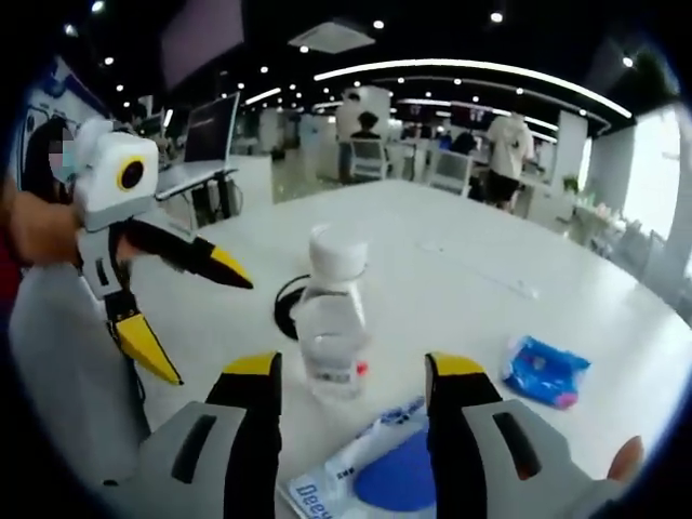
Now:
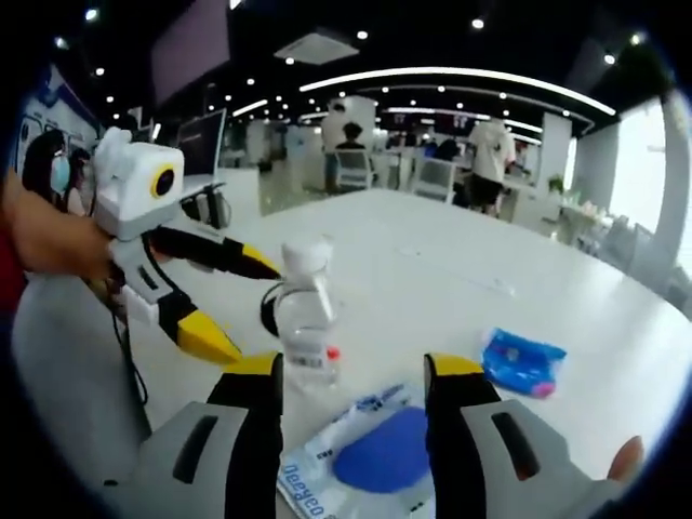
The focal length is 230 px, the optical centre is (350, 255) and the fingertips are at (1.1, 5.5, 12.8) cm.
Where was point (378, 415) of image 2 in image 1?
[404, 429]
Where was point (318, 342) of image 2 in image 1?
[343, 351]
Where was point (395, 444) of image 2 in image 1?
[419, 460]
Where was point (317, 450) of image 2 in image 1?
[337, 469]
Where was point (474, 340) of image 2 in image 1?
[500, 346]
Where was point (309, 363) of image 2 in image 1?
[335, 377]
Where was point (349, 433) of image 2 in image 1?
[373, 449]
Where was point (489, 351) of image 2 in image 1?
[518, 360]
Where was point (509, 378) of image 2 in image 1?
[535, 388]
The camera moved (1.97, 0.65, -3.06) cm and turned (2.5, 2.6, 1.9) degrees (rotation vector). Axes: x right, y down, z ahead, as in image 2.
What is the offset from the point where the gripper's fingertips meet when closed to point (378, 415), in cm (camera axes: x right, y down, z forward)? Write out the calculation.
In image 1: (404, 429)
Lens distortion: too large to triangulate
Depth ≈ 19.1 cm
Right of the camera ≈ 2.9 cm
Down from the camera ≈ 16.4 cm
From the fingertips = (right, down, depth) − fingertips = (2.9, 16.4, 19.1) − (1.1, 5.5, 12.8) = (1.8, 10.9, 6.3) cm
Between the fingers? no
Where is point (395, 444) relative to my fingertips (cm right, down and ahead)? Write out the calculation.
In image 1: (419, 460)
Lens distortion: too large to triangulate
Depth ≈ 15.4 cm
Right of the camera ≈ 4.1 cm
Down from the camera ≈ 17.4 cm
From the fingertips = (right, down, depth) − fingertips = (4.1, 17.4, 15.4) − (1.1, 5.5, 12.8) = (3.0, 11.9, 2.6) cm
Between the fingers? no
